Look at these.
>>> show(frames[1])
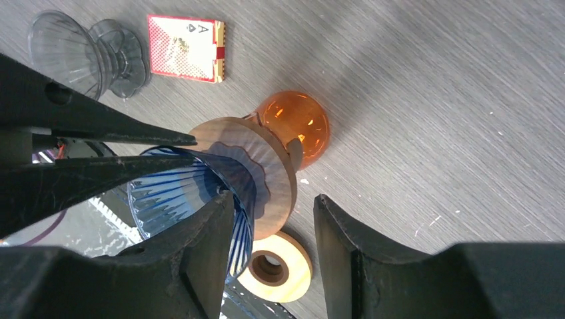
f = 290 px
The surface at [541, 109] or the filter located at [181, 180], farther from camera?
The surface at [541, 109].

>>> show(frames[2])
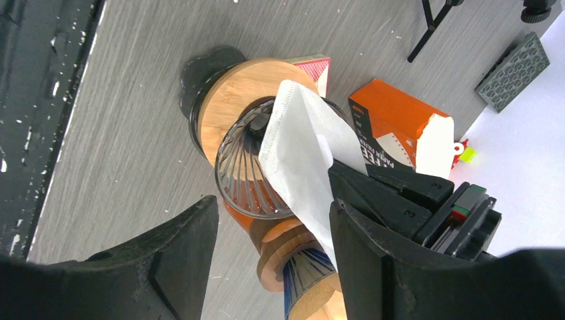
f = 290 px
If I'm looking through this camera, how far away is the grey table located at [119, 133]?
About 11.8 in.

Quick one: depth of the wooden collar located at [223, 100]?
About 9.1 in.

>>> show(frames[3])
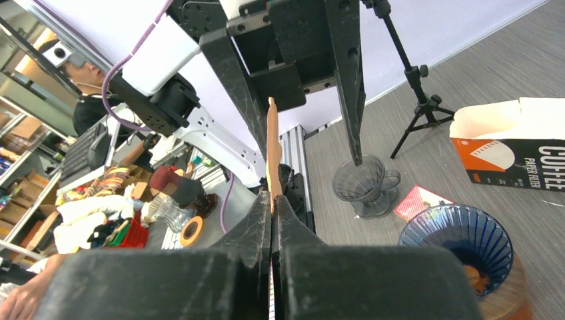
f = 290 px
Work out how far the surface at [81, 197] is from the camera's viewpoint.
About 122.5 in.

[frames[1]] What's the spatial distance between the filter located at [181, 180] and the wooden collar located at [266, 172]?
About 2.3 in.

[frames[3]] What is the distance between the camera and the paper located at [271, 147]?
About 6.4 in.

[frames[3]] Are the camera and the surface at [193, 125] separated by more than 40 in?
Nope.

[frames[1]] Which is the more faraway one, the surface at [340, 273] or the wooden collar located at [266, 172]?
The wooden collar located at [266, 172].

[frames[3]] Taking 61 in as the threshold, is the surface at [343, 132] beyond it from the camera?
Nope.

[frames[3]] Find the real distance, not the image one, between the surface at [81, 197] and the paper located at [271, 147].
About 144.4 in.

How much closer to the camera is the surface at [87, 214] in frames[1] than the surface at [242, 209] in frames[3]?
12.5 in.

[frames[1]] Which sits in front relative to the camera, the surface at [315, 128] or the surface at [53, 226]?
The surface at [315, 128].

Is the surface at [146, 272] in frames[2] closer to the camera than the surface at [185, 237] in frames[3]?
Yep.

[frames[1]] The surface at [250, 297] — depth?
About 18.4 in.

